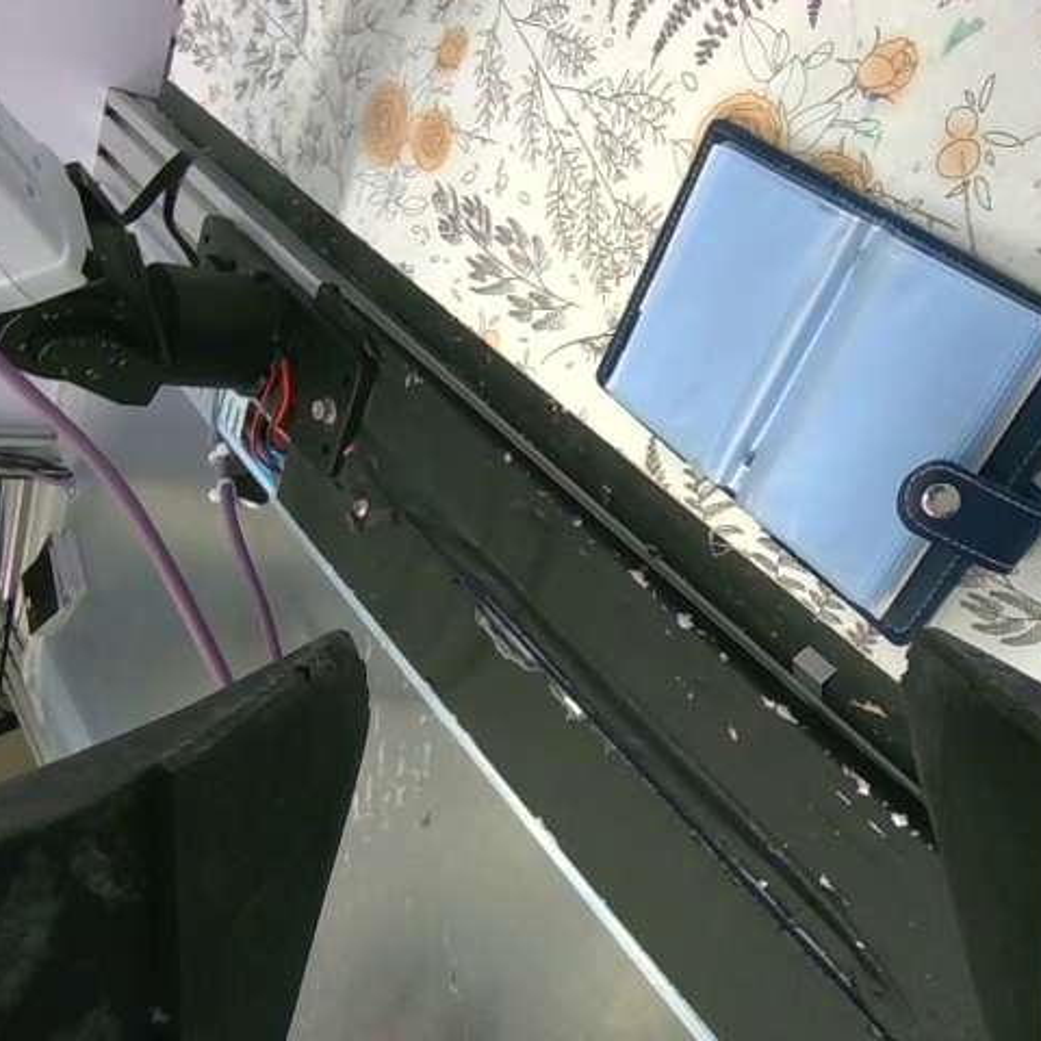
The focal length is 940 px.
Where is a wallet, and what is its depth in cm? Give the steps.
Location: (857, 378)
Edges: (766, 529), (931, 234)
Apparent span = sqrt((931 - 766)**2 + (529 - 234)**2) = 338 px
True span ~ 10.0 cm
Distance from the camera = focal length * true span / apparent span = 940 * 10.0 / 338 = 27.8 cm
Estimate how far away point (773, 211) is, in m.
0.297
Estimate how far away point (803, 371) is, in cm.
29.0
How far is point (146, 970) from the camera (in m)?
0.083
